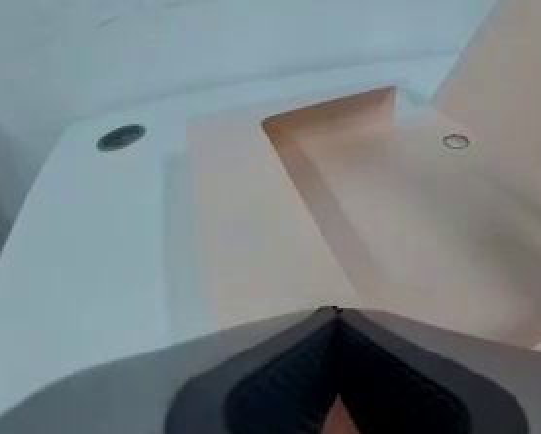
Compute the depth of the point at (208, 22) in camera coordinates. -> 16.3in.
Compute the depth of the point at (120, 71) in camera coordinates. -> 16.8in.
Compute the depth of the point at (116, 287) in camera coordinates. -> 8.6in.
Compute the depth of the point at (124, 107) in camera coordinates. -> 18.2in.
